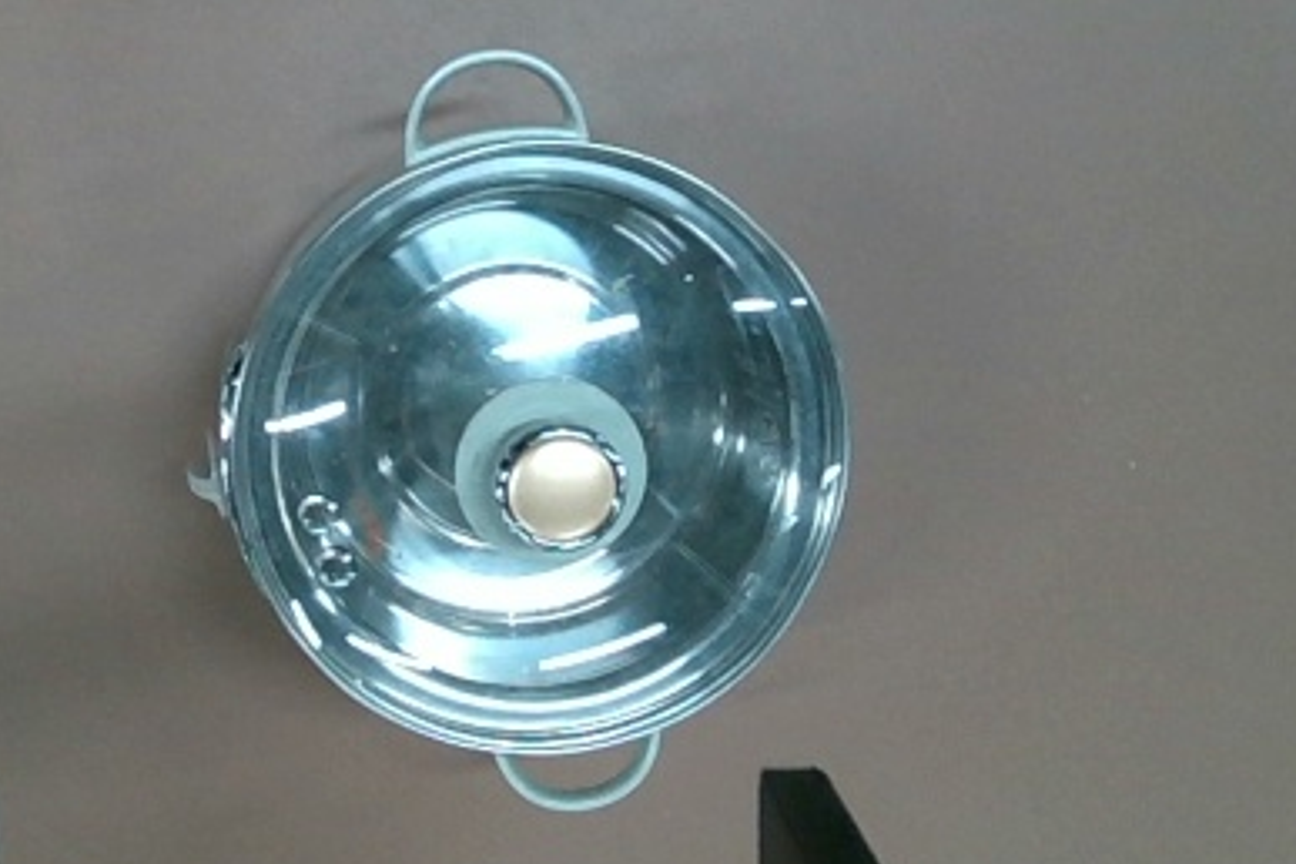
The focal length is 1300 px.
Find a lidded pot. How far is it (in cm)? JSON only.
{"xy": [540, 473], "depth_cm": 45.0}
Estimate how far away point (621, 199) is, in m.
0.513
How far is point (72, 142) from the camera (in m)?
0.609
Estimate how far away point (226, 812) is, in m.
0.644
